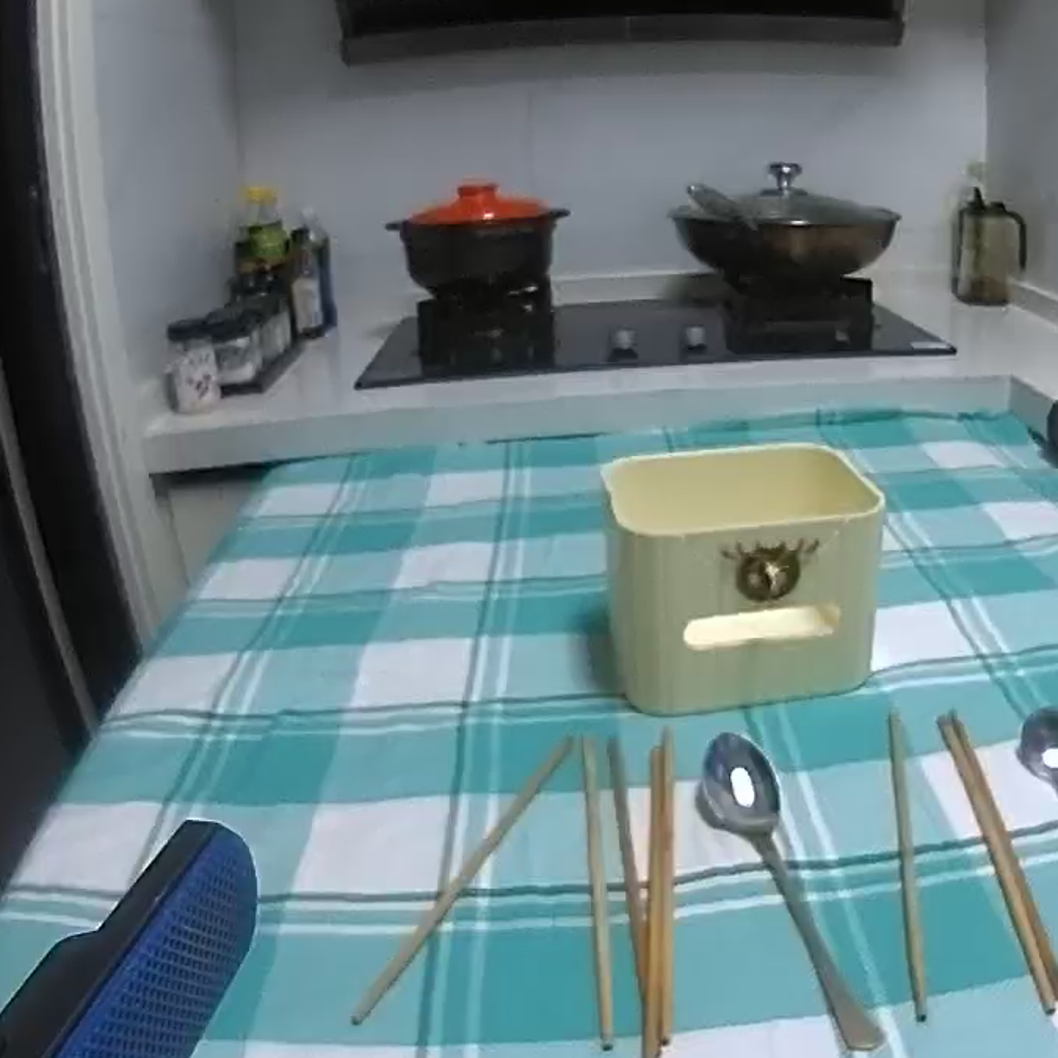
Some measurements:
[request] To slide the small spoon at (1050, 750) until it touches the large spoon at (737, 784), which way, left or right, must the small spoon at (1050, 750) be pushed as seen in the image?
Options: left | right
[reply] left
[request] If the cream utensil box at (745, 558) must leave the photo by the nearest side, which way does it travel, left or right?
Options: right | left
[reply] right
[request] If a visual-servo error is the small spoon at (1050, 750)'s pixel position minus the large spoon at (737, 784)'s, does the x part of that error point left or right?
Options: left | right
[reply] right
